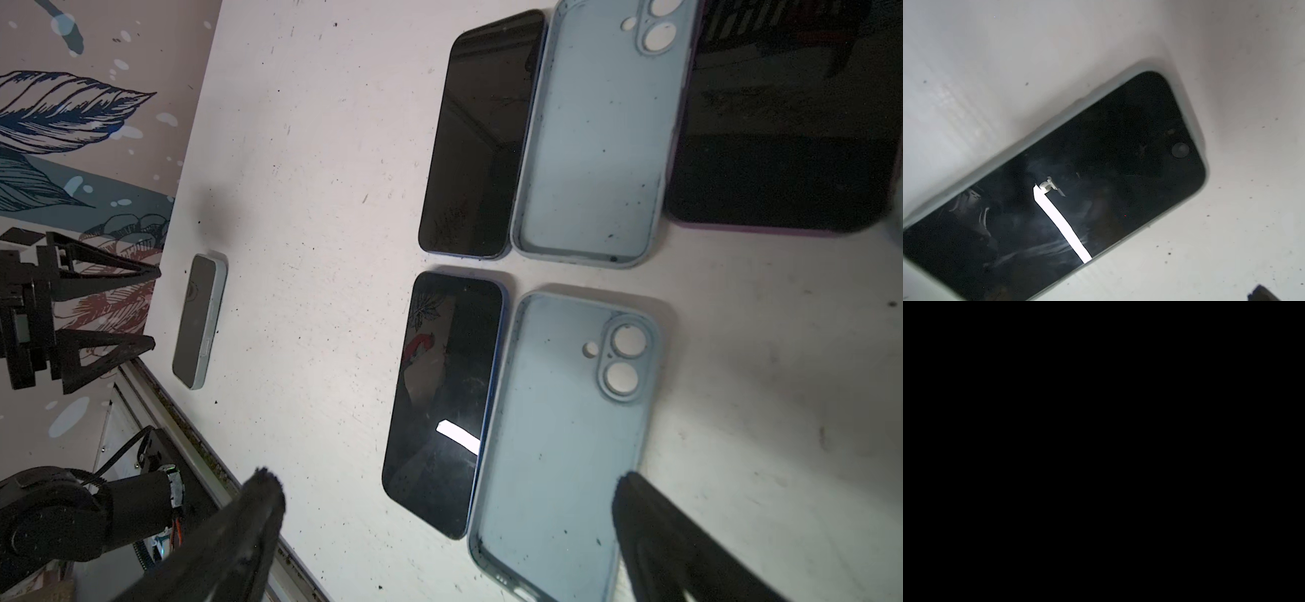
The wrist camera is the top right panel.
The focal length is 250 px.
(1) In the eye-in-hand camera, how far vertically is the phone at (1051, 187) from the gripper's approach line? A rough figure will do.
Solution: Offset is 2 centimeters up.
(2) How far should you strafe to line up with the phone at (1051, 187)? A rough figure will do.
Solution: Estimate: 4 centimeters left.
